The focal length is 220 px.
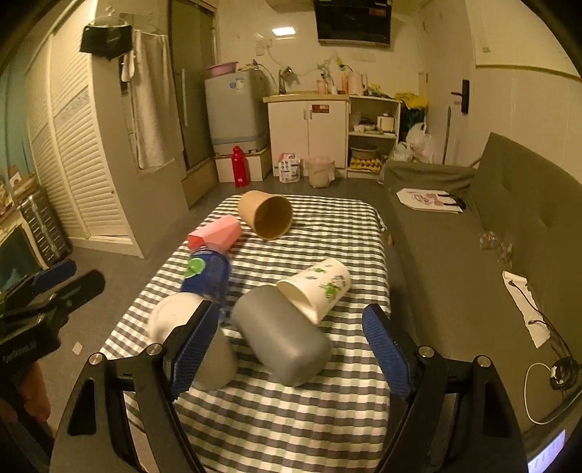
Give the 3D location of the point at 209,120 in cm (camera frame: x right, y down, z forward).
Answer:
(-76.1, -116.1, 177.0)

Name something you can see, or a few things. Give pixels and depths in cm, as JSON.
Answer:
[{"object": "grey sofa", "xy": [473, 262], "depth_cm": 60.6}, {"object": "pink cup", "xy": [215, 234], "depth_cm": 36.6}, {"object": "floral paper cup", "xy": [316, 287], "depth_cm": 24.8}, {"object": "red bottle", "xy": [239, 166], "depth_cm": 192.0}, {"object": "grey cup", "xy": [284, 336], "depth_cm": 20.0}, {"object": "brown paper cup", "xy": [267, 215], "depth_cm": 47.9}]

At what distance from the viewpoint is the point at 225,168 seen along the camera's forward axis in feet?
6.71

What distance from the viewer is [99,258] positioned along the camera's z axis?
1220 millimetres

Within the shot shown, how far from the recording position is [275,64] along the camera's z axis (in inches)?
69.92

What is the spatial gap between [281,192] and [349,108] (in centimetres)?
96.2

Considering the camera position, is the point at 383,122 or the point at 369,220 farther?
the point at 383,122

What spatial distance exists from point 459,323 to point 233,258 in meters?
0.58

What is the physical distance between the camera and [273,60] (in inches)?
69.08

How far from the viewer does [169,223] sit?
57.48 inches

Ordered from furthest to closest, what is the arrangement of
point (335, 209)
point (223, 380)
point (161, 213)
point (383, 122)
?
1. point (383, 122)
2. point (161, 213)
3. point (335, 209)
4. point (223, 380)

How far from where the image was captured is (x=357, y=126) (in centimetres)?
183.8

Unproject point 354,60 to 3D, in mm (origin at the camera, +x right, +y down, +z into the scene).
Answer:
(632, -1840, 1624)

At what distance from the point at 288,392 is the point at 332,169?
70.24 inches

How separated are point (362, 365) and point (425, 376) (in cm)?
19.3

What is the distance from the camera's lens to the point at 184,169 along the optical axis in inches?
63.44

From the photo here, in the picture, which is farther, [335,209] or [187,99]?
[187,99]

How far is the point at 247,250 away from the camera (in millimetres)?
411
